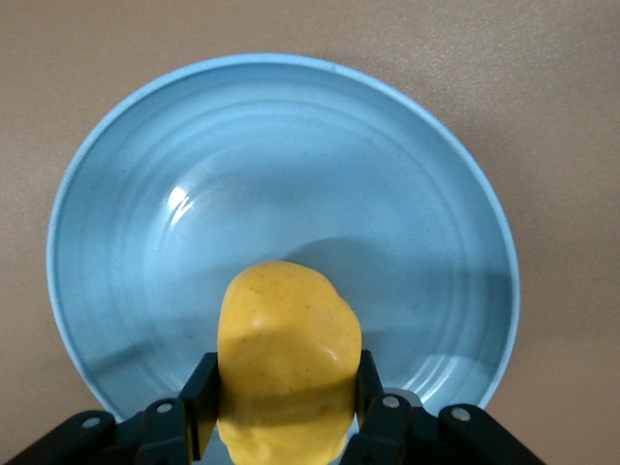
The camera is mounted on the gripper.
[request] For this image, determine the depth of pixel <401, 273>.
A) 0.16 metres
B) 0.23 metres
[reply] A
[request] dist pixel <581, 409> to pixel <285, 214>?
A) 0.63 metres
B) 0.17 metres
C) 0.33 metres
D) 1.22 metres
[reply] B
[request] What distance separates pixel <477, 427> from the camera?
A) 0.10 metres
B) 0.07 metres
[reply] A
[request] Report the depth value at pixel <359, 35>.
A) 0.15 metres
B) 0.07 metres
[reply] A
